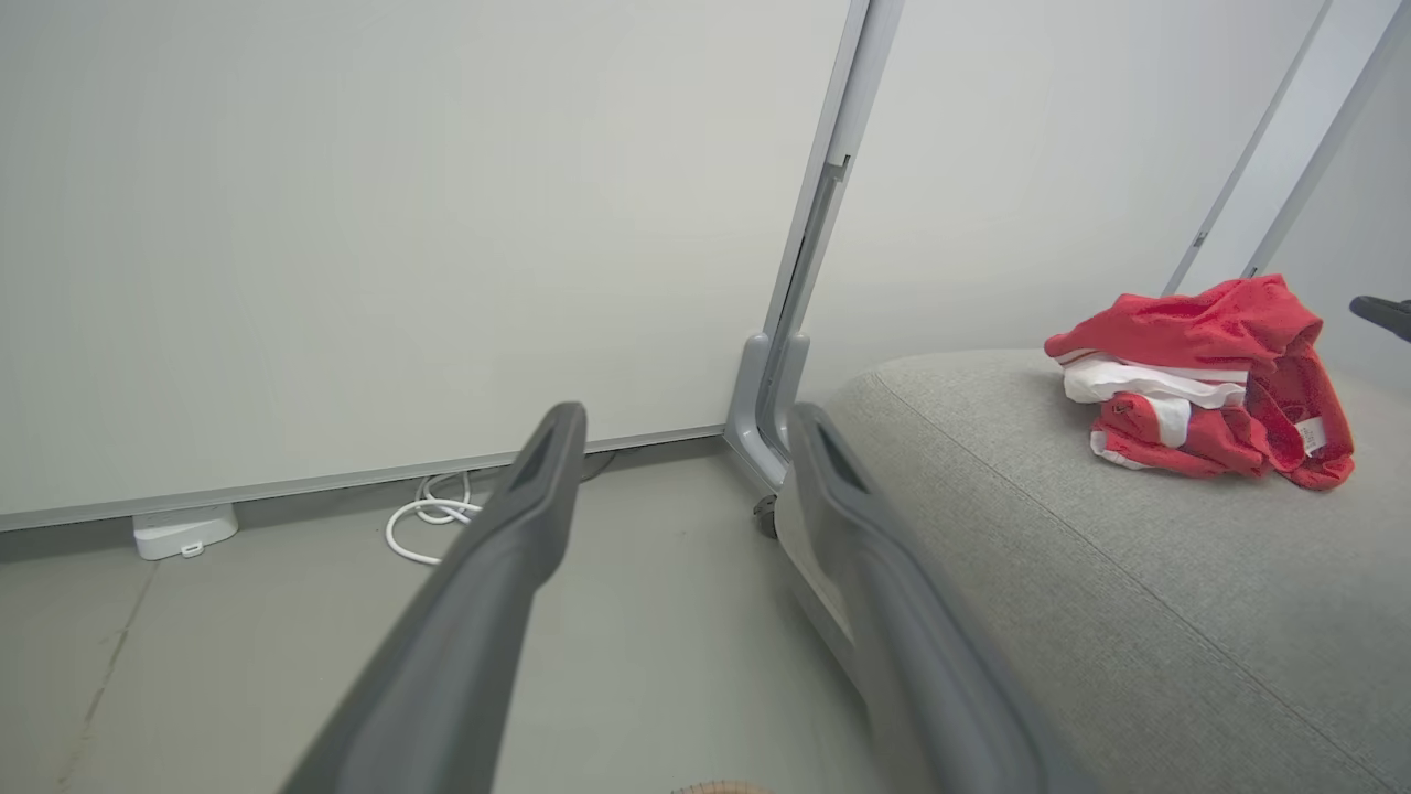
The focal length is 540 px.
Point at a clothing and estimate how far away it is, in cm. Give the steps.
Location: (1197, 365)
Endpoints: (1185, 297), (1209, 475)
Size in pixels = √((1209 - 1185)² + (475 - 297)²) = 180 px
Physical size ≈ 13.4 cm
Distance from the camera = focal length · physical size / size in pixels = 540 · 13.4 / 180 = 40.2 cm
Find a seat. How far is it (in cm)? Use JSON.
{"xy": [1187, 602], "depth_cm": 30.4}
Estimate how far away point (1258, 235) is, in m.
1.111
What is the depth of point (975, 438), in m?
0.434
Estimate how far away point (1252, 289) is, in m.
0.392
